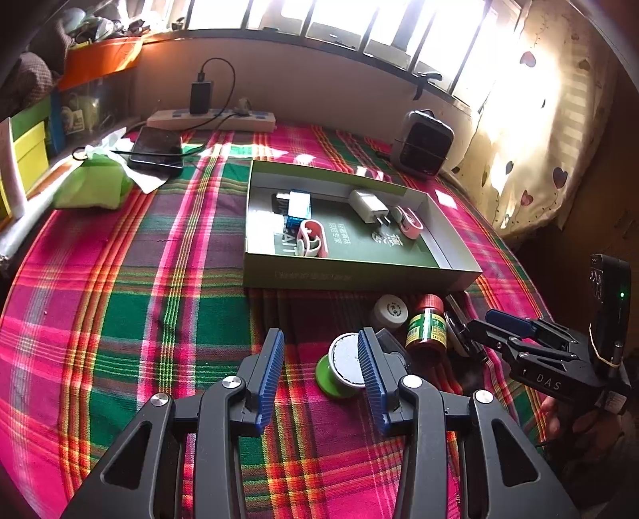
### Is distance camera to the green-rimmed spool seen at (343, 365) smaller than 5.5 centimetres? Return a boolean.
False

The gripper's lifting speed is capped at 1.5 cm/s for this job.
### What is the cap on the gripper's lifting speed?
The lifting speed is capped at 1.5 cm/s.

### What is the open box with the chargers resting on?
It is resting on the plaid tablecloth.

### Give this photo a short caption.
Gripper over a cluttered plaid-covered table

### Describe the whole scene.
A table with a bright plaid cloth stands by a barred window with a heart-patterned curtain. An open box holding chargers and cables sits on it, with small containers in front and a power strip behind. Black gripper jaws with blue pads reach in from the bottom, and another black device is at the right.

### distance from camera to the white cap seen at (389, 311) (centimetres)?
17.8 centimetres

### please estimate depth for the red cap seen at (431, 303)
Report lengths in centimetres.
18.1 centimetres

